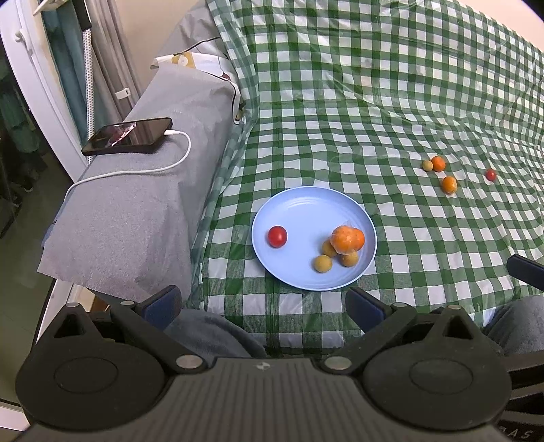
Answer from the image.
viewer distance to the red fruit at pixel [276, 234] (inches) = 15
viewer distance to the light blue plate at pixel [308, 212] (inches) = 17
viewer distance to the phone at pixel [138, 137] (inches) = 13
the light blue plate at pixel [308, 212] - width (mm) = 196
